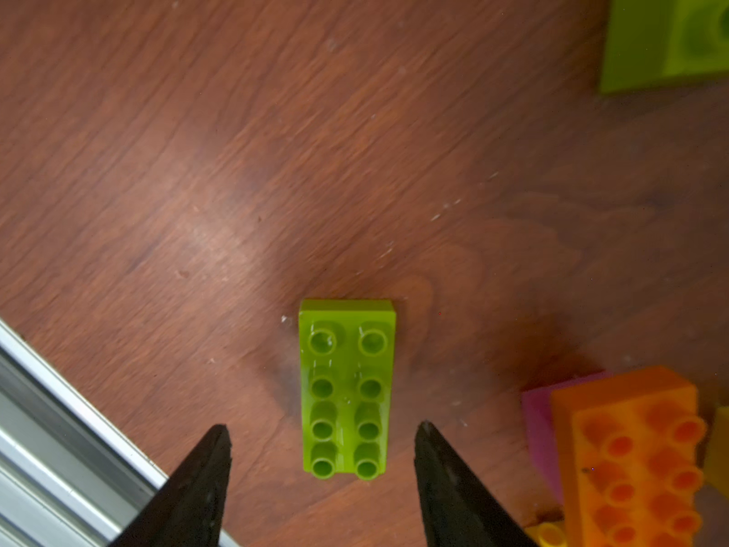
Prompt: In top-left-origin pixel coordinates, would checking whether the y of the orange lego brick at (628, 424) exceeds the y of the green toy block at (346, 329) return true?
A. no
B. yes
Response: B

Prompt: If the orange lego brick at (628, 424) is dragged toward the green toy block at (346, 329), which side of the orange lego brick at (628, 424) trails, right or left?
A. left
B. right
Response: B

Prompt: If I poke the orange lego brick at (628, 424) on its left side, will it slide toward the centre of the photo?
A. no
B. yes
Response: A

